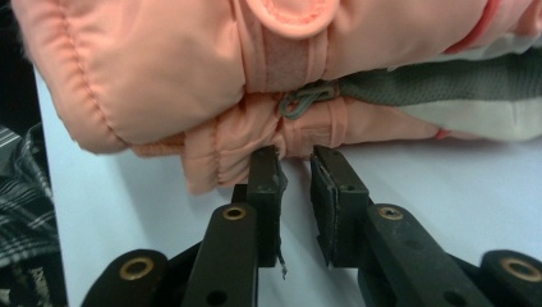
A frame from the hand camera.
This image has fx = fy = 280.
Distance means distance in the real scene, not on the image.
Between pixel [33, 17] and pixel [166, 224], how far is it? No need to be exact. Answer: 4 inches
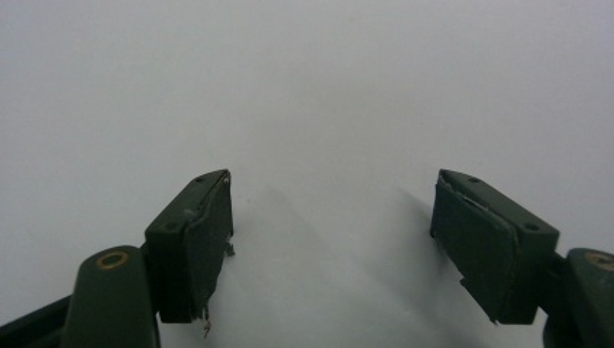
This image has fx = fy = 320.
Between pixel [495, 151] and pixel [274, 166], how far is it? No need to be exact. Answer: 4 inches
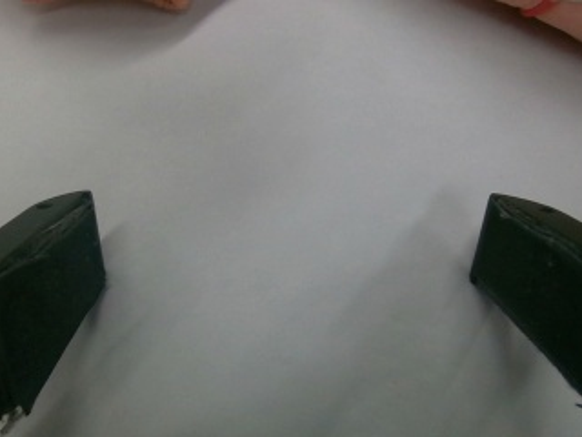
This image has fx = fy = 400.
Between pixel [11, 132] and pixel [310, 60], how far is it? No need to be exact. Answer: 4 inches
